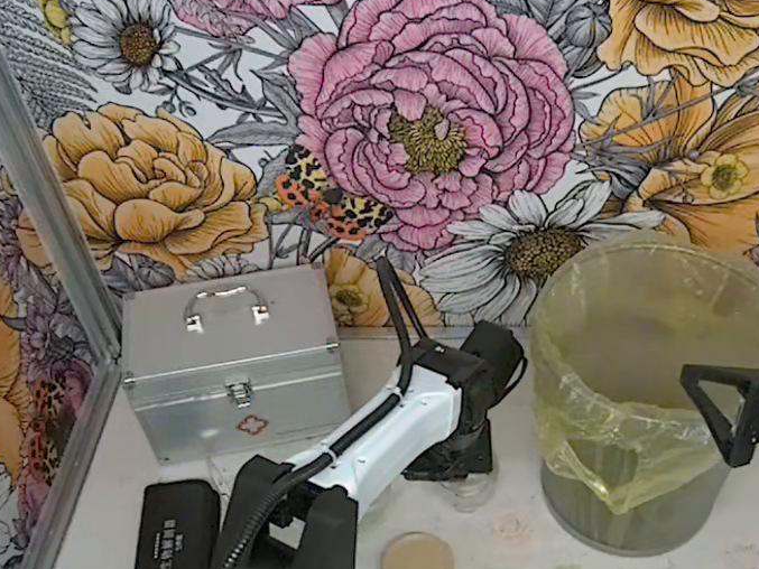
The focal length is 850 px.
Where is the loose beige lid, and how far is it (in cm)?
(416, 568), 98.7 cm
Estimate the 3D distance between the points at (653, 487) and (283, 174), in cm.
60.7
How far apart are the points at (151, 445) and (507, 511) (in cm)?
44.9
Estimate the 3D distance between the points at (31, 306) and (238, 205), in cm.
28.7
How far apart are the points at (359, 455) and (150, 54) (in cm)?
60.0
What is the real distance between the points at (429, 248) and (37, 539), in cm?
62.8
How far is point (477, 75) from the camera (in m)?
0.97
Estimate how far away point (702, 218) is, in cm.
113.0
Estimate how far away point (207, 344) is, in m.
1.02
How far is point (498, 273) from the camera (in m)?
1.20
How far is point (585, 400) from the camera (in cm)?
78.9
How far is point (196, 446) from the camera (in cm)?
107.6
